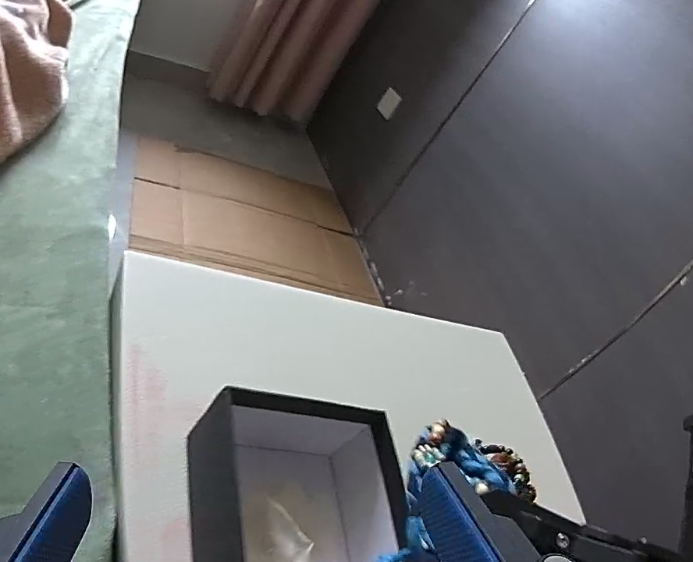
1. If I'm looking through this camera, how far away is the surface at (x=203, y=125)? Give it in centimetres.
152.2 cm from the camera.
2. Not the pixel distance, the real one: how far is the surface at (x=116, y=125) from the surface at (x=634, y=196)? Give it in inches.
My estimate is 33.7 in.
